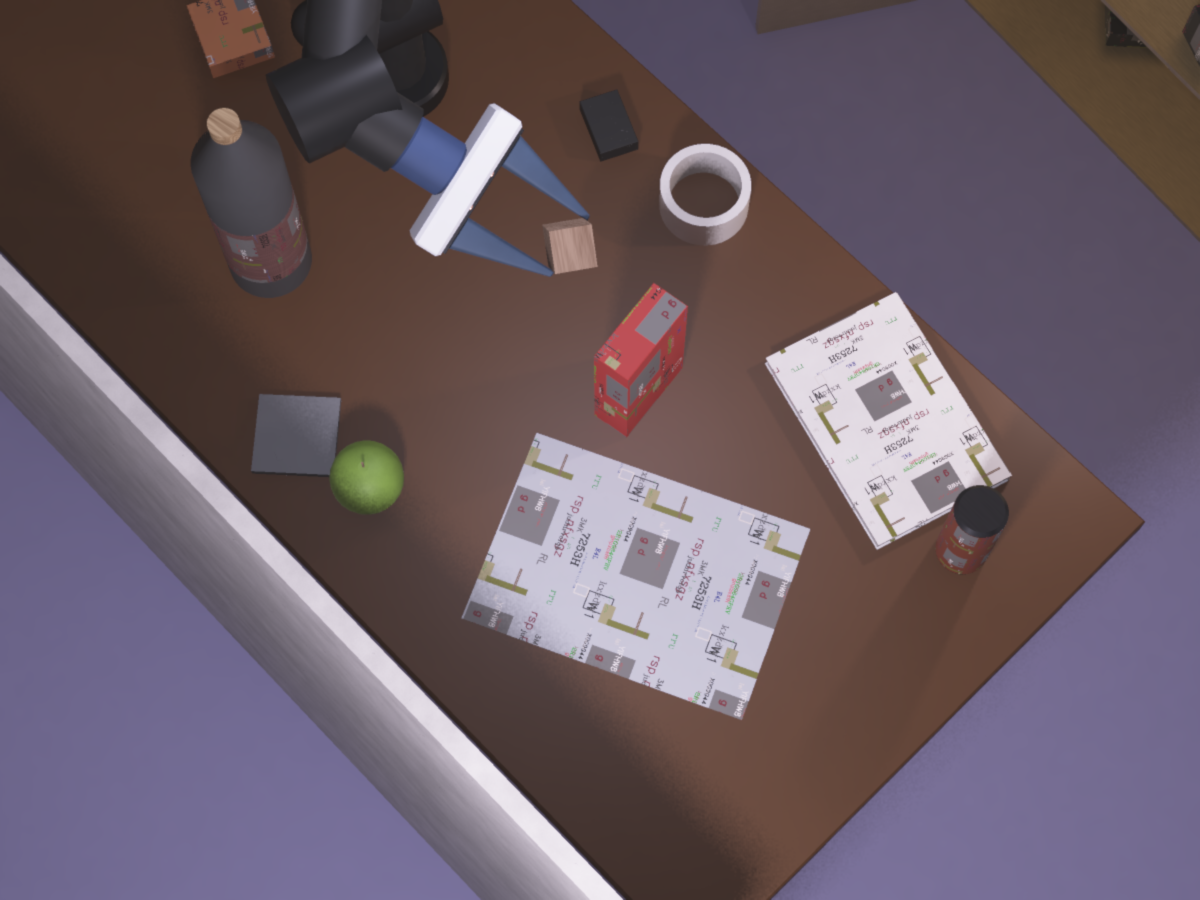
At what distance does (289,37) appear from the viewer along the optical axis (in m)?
2.48

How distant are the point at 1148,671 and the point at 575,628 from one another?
125.1 cm

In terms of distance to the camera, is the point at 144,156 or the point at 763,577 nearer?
the point at 763,577

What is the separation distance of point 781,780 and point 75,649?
137.5 centimetres

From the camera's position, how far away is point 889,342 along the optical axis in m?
2.34

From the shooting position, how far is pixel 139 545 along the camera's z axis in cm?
327.2

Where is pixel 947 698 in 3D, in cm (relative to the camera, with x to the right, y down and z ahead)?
(34.3, 24.5, 223.1)

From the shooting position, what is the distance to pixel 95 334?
2.36 metres

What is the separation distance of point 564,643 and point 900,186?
1.43m

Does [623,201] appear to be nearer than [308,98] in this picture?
No

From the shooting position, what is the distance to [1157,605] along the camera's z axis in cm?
323.7

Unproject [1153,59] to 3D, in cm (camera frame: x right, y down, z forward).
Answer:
(86.2, -60.8, 351.7)

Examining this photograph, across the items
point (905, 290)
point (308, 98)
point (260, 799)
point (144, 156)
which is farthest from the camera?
point (905, 290)

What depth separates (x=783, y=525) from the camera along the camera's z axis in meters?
2.29

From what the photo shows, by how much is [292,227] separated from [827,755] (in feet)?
2.45

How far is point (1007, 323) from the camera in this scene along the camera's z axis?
338.1 centimetres

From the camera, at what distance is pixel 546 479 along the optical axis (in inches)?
90.84
